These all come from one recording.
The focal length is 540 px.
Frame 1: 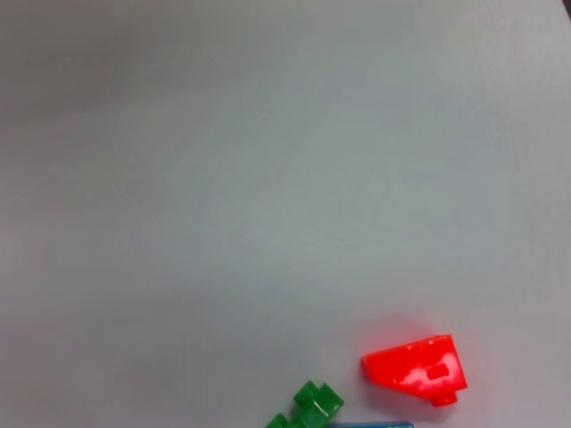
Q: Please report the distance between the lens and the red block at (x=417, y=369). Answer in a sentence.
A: As far as I can tell, the red block at (x=417, y=369) is 0.190m from the camera.
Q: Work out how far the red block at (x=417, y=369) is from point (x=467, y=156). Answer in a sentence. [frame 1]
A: The distance of the red block at (x=417, y=369) from point (x=467, y=156) is about 0.089m.
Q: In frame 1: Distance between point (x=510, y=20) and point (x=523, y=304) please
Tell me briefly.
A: From point (x=510, y=20) to point (x=523, y=304) it is 0.121m.
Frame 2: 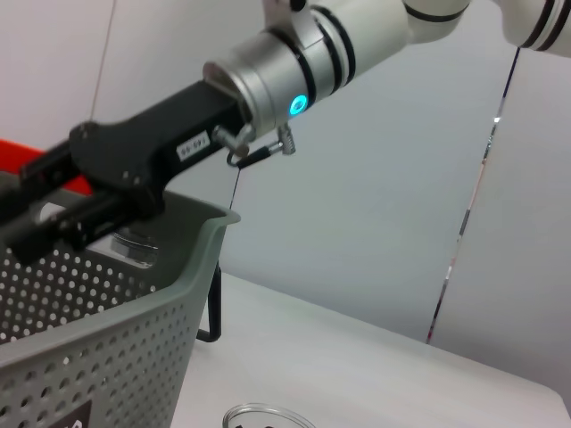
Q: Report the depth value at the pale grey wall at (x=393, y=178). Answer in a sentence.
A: The range from the camera to the pale grey wall at (x=393, y=178) is 0.897m.
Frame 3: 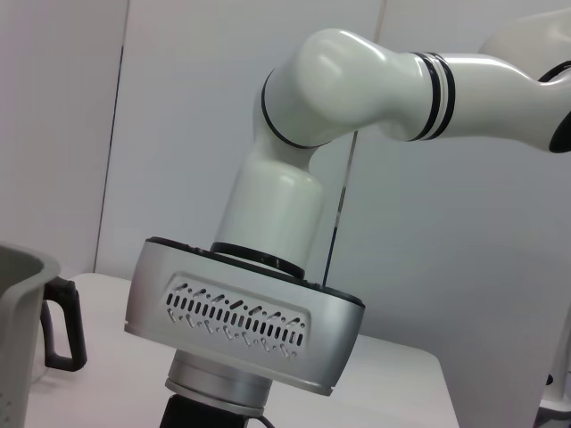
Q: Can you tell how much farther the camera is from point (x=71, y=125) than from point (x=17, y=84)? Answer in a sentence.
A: The camera's distance to point (x=71, y=125) is greater than its distance to point (x=17, y=84) by 0.127m.
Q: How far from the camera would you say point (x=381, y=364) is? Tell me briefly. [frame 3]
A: From the lens, point (x=381, y=364) is about 0.758m away.
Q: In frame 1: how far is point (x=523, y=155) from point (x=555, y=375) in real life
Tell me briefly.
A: Taking depth into account, point (x=555, y=375) and point (x=523, y=155) are 0.085m apart.
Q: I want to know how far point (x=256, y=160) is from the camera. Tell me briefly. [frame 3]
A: The depth of point (x=256, y=160) is 0.360m.
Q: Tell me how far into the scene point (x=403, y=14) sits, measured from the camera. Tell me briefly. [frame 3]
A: Point (x=403, y=14) appears at a camera distance of 0.836m.
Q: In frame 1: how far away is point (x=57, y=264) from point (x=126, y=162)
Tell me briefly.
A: Taking depth into account, point (x=126, y=162) and point (x=57, y=264) are 0.049m apart.
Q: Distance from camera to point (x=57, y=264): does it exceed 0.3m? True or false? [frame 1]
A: False
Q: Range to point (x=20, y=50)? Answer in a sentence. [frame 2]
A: As far as I can tell, point (x=20, y=50) is 0.491m from the camera.
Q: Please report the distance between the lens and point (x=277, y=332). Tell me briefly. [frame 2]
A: Point (x=277, y=332) is at a depth of 0.718m.
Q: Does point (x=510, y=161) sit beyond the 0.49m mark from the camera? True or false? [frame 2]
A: True
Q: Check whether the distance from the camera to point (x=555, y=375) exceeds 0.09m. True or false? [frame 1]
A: True
